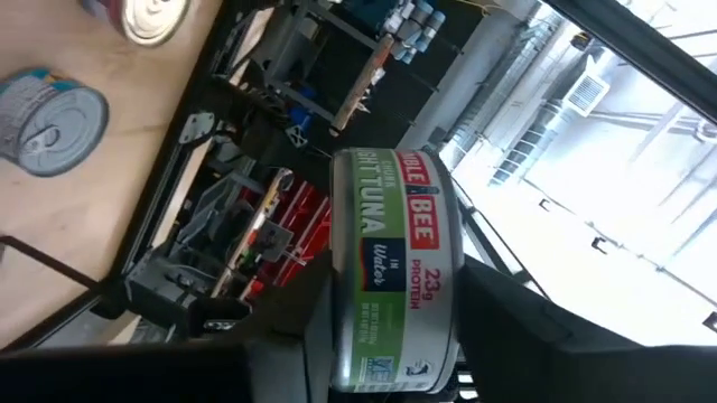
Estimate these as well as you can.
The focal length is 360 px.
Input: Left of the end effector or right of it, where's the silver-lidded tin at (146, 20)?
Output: left
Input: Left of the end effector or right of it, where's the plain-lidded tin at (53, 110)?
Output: left
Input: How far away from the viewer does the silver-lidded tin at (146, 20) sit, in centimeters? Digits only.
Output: 29.4
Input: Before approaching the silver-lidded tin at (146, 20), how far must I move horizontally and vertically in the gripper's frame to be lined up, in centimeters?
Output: left 18.7; up 9.4
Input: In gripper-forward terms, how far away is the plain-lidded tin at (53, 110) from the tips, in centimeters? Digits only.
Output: 18.7
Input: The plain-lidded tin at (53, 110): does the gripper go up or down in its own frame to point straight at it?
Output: up
